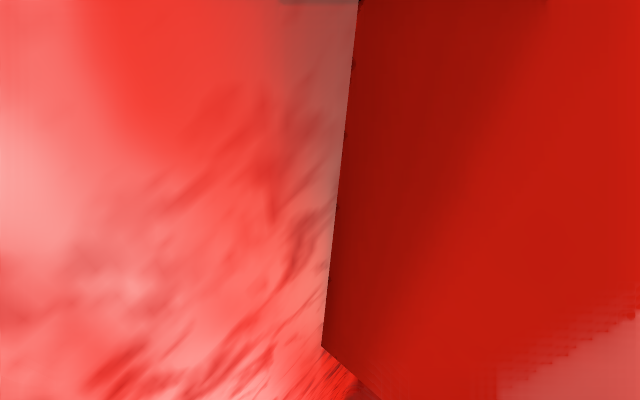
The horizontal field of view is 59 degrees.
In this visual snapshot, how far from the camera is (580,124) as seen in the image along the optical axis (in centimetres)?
9.0

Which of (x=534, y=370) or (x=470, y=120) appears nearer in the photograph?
(x=470, y=120)

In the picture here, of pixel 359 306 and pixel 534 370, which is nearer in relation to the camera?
pixel 534 370

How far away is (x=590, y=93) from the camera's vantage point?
8.5cm

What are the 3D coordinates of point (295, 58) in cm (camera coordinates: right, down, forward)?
(-0.4, -2.5, 10.1)

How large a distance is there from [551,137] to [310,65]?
0.148 feet

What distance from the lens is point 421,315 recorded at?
0.189m

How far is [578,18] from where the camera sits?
0.256ft

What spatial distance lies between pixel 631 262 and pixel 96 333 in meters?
0.100

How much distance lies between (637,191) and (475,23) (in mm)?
38

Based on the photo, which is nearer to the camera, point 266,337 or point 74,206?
point 74,206

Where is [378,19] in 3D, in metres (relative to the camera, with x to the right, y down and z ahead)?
(0.011, -0.034, 0.106)

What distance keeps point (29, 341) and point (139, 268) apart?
0.84 inches

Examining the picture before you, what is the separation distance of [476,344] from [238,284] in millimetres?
78

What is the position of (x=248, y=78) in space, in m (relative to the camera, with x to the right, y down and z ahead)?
(-0.012, -0.020, 0.093)

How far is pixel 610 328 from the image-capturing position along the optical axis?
12.1 cm

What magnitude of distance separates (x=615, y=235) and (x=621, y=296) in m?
0.018

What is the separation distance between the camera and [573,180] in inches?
3.91

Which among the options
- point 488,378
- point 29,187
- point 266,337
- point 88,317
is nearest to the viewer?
point 29,187

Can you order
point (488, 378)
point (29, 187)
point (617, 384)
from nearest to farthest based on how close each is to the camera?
point (29, 187)
point (617, 384)
point (488, 378)

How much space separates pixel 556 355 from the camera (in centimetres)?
14.5

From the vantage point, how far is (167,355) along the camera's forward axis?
5.55 inches

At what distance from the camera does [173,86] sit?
7.9 centimetres
